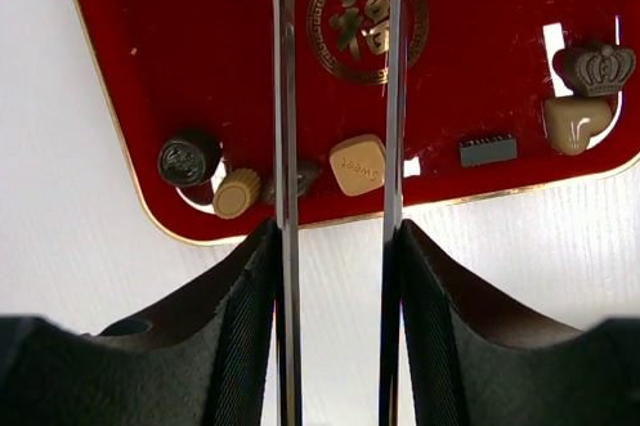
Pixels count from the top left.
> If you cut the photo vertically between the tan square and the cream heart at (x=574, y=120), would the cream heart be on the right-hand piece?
yes
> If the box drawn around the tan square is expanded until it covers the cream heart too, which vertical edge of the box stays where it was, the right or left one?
left
